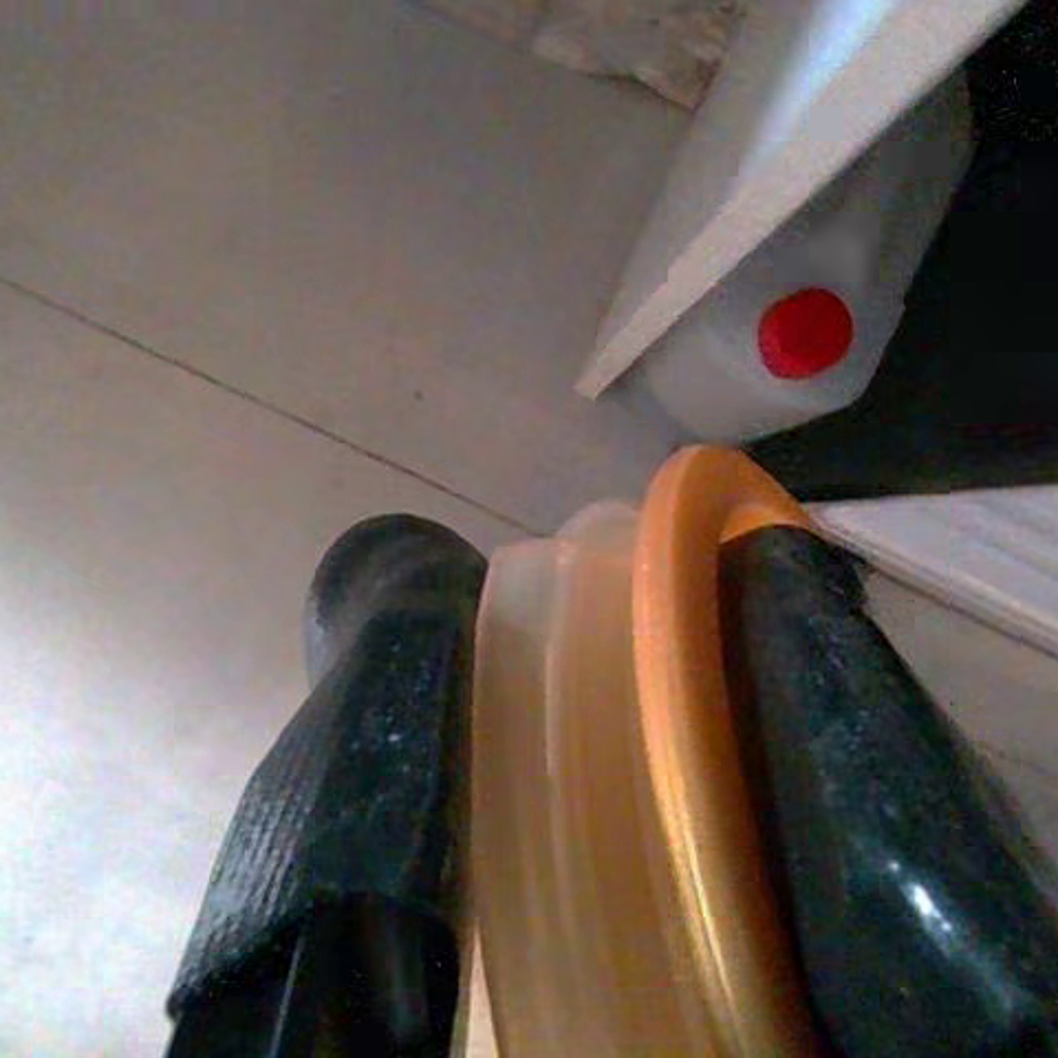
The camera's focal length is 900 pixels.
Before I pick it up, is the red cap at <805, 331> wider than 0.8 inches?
Yes
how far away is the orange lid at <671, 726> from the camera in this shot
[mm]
~69 millimetres
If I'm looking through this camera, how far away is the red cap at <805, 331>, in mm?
~443 millimetres
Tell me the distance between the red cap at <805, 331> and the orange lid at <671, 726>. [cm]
~40.9 centimetres
